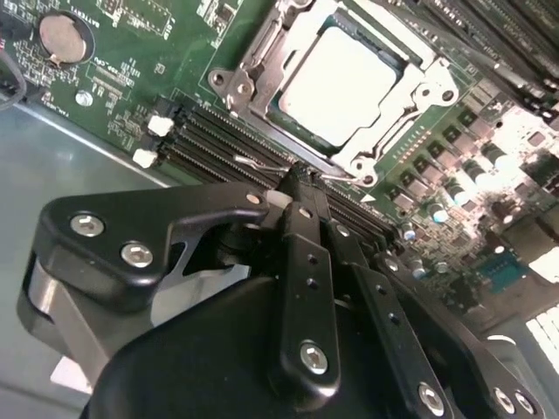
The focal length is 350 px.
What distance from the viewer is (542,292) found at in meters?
0.193

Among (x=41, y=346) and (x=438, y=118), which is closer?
(x=438, y=118)

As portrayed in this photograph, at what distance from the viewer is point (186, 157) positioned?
0.184 metres

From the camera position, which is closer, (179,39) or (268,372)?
(268,372)

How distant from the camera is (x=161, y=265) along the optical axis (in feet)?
0.231

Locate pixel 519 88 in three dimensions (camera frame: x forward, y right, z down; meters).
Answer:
(0.156, 0.110, -0.054)

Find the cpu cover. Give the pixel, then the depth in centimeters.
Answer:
(434, 92), 15.7 centimeters

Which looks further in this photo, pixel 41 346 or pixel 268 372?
pixel 41 346

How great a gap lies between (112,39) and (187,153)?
0.201 feet

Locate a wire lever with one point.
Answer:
(247, 160)

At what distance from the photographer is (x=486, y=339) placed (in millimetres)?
204

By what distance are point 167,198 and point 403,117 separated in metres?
0.123

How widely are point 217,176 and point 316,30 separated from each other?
89mm

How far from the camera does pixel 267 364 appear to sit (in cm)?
6.3

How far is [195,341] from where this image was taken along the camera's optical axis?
63mm

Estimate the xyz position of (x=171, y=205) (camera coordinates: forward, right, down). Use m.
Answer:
(0.089, -0.027, -0.001)

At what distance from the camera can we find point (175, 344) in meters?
0.060

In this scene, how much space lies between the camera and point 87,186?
177 mm

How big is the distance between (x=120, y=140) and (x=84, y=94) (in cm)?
2.7
